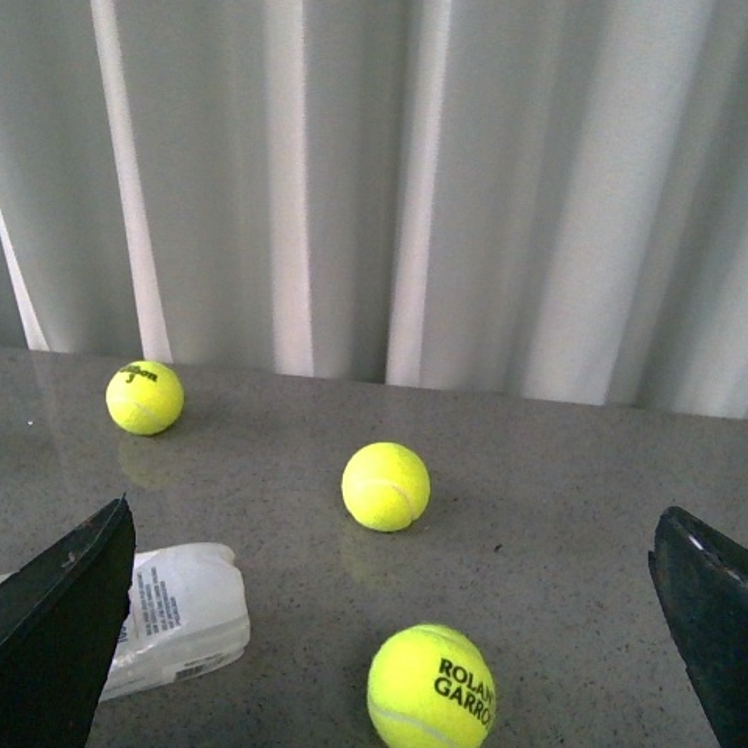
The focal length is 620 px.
left or right from the fingertips to the ball marked ROLAND GARROS at <430, 689>: Right
Image vertical correction to aim the jaws at the ball marked ROLAND GARROS at <430, 689>: Down
remaining stroke from the fingertips to the ball marked ROLAND GARROS at <430, 689>: 109 mm
